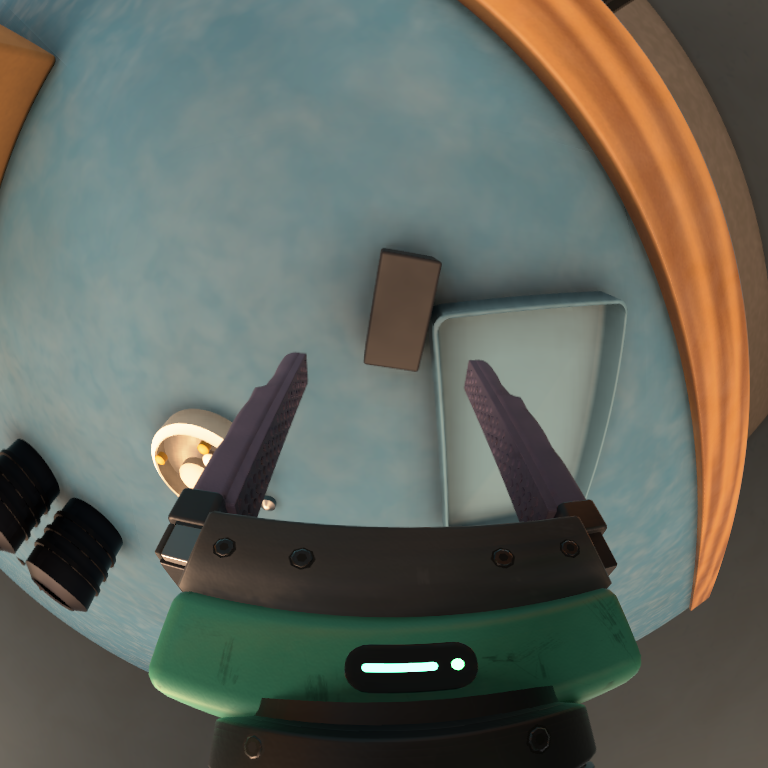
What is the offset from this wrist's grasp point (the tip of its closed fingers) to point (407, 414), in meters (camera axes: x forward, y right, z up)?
(0.083, 0.016, -0.030)

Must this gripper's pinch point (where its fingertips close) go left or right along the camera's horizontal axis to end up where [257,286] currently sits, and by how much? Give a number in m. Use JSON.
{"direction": "left", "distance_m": 0.086}

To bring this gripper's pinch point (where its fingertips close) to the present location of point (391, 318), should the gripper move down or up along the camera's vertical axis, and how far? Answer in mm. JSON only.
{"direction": "up", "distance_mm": 30}

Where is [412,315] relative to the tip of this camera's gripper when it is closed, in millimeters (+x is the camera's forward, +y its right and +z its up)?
(17, 14, 32)

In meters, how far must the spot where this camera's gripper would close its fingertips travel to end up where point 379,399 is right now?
0.079

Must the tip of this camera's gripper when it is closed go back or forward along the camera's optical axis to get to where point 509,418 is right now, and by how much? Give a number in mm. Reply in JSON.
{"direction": "back", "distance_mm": 51}

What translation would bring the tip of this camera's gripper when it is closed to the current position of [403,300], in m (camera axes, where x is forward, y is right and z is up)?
(0.013, 0.009, 0.040)

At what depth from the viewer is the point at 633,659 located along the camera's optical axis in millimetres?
30

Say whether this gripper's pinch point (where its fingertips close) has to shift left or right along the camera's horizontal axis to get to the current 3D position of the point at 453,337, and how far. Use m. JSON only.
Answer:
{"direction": "right", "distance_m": 0.045}

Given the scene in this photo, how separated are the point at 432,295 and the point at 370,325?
0.128 feet

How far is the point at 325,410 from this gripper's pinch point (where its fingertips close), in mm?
96

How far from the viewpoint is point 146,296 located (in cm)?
20.2

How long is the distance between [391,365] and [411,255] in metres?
0.066

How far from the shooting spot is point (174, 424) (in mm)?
228

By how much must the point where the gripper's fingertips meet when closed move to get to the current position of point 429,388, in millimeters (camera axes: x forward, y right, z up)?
(73, 31, -10)

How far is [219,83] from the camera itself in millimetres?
136

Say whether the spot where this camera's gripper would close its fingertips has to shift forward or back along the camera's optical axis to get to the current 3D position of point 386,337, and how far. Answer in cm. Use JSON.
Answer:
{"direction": "forward", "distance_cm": 2.3}

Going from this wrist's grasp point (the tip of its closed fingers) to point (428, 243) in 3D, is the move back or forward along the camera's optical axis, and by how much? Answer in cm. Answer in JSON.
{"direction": "forward", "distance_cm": 2.6}

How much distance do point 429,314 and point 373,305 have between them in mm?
32

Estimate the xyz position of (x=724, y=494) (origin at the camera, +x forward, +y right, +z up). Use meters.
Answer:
(0.312, 0.545, -0.177)
